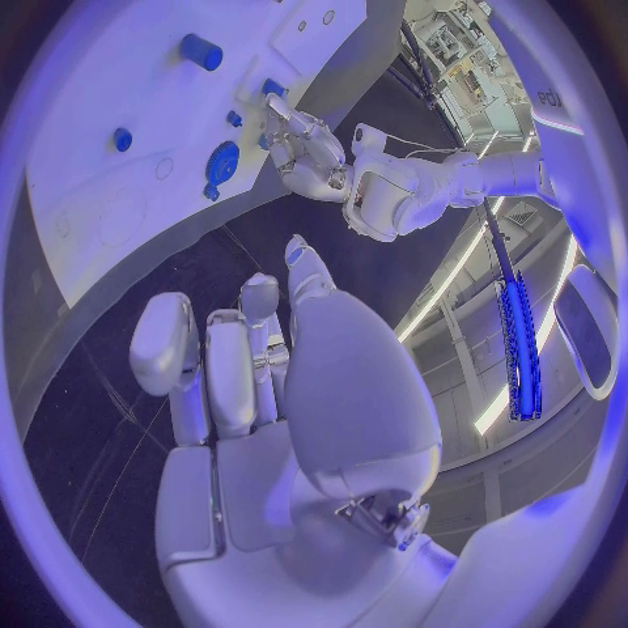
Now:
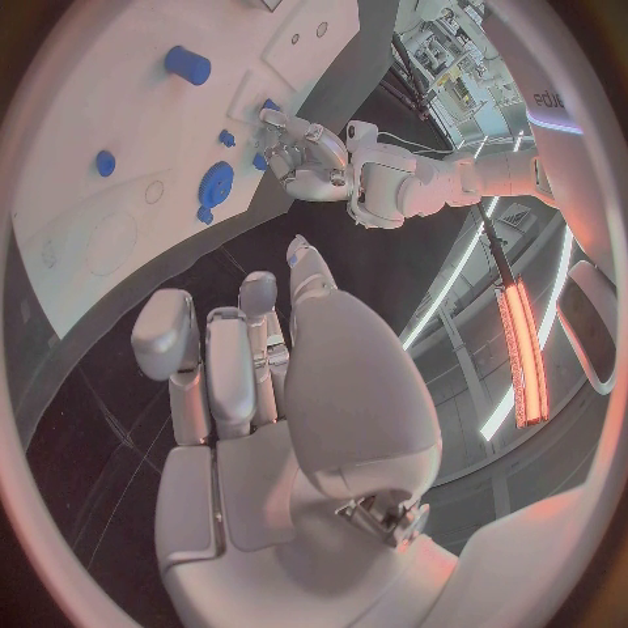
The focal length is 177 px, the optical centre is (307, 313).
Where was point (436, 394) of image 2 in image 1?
[433, 385]
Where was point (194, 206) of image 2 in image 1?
[201, 182]
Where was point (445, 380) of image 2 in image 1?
[443, 371]
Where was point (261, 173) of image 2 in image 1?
[265, 153]
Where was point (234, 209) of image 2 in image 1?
[239, 188]
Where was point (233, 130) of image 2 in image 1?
[240, 111]
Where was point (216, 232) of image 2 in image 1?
[221, 209]
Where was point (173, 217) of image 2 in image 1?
[181, 193]
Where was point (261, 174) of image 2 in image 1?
[265, 155]
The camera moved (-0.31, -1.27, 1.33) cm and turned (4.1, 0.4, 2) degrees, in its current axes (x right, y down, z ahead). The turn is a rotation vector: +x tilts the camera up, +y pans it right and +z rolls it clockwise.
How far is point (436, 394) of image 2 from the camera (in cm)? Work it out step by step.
Match in image 1: (433, 385)
Lens distortion: too large to triangulate
Depth by eye ≈ 230.5 cm
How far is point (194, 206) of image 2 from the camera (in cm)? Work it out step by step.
Match in image 1: (201, 182)
Lens distortion: too large to triangulate
Depth by eye ≈ 20.6 cm
